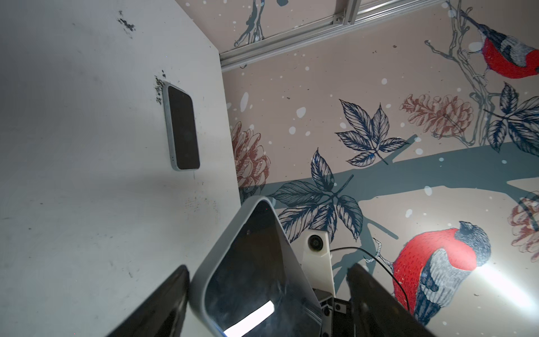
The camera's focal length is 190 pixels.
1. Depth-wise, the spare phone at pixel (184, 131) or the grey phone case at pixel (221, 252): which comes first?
The grey phone case.
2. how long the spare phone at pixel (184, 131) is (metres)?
Around 0.153 meters.
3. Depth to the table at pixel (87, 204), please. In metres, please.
Around 0.206 meters.
